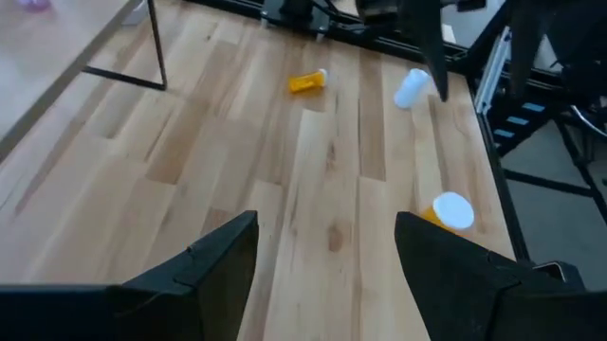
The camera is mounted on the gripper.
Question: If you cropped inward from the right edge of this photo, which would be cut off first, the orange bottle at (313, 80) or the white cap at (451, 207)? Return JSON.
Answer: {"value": "the white cap"}

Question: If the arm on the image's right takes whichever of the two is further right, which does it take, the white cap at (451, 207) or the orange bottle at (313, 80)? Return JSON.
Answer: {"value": "the white cap"}

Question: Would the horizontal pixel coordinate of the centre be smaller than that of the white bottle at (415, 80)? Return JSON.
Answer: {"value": "yes"}

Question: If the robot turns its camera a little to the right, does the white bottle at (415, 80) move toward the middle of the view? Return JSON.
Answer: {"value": "yes"}

